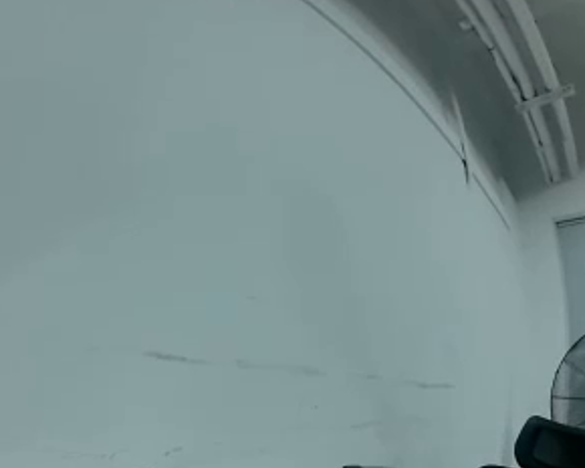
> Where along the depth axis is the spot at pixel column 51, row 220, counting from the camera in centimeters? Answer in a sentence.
From the viewpoint of this photo, the spot at pixel column 51, row 220 is 31.5cm away.
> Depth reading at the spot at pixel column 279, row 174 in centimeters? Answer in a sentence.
Along the camera's viewing axis, the spot at pixel column 279, row 174 is 60.3cm out.
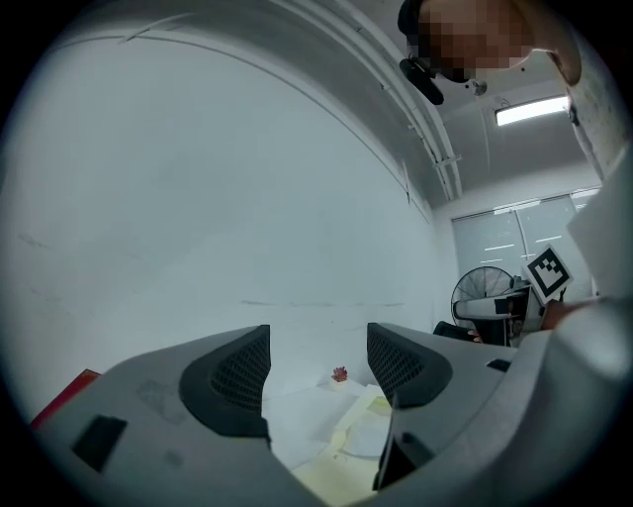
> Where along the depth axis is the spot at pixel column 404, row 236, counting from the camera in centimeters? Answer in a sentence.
From the viewpoint of this photo, the spot at pixel column 404, row 236 is 107.9cm away.
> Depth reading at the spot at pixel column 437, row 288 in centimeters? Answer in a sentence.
Along the camera's viewing axis, the spot at pixel column 437, row 288 is 172.4cm out.
